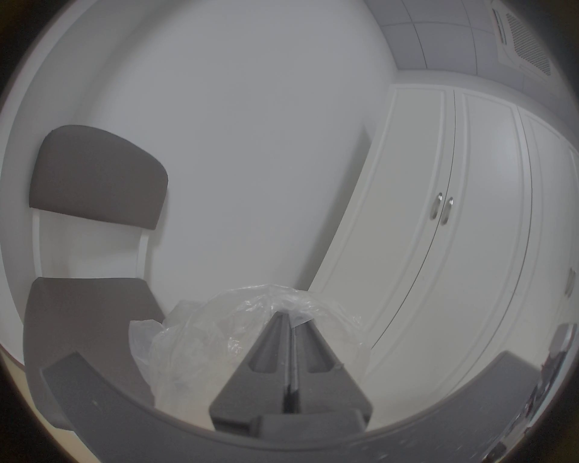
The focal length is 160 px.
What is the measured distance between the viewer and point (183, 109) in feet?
1.076

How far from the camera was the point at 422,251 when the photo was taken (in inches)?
18.11

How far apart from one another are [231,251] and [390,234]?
0.657 meters

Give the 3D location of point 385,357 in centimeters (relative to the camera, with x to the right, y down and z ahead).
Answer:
(37.6, 49.3, 44.4)

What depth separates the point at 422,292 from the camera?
42.7 centimetres

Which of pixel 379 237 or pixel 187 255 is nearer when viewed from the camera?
pixel 187 255

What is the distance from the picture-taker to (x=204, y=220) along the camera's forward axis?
0.510 metres

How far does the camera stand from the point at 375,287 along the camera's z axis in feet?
1.807

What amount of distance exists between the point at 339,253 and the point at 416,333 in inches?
18.12

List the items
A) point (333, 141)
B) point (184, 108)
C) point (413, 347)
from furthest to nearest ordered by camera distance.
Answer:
point (333, 141) → point (413, 347) → point (184, 108)

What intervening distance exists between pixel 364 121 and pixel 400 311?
1.180 meters

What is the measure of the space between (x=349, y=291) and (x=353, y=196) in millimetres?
427

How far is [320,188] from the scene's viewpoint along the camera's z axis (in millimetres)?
855

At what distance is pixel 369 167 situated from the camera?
663 mm

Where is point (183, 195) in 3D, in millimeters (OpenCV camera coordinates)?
(-340, -117, 431)

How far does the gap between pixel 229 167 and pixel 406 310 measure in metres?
0.825

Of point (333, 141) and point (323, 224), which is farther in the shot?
point (323, 224)

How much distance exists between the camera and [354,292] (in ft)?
1.973

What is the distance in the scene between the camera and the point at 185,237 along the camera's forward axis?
48.4 cm

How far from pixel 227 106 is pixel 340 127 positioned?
0.643 m

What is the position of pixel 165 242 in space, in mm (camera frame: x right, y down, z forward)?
(-421, 36, 439)

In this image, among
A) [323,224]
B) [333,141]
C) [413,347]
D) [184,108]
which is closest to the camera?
[184,108]

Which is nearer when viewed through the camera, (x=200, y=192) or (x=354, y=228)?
(x=200, y=192)
